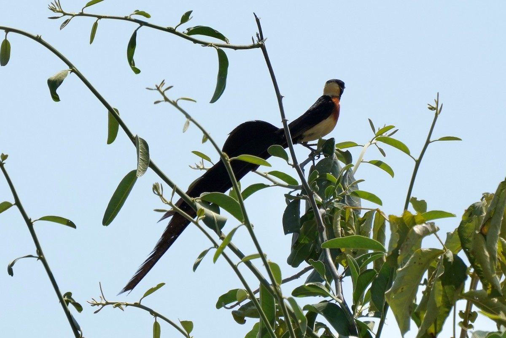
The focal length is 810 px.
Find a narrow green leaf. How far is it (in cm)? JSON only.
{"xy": [354, 243], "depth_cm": 88.9}
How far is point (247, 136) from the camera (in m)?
1.193
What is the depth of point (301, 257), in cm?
116.7
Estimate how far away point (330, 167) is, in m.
1.217
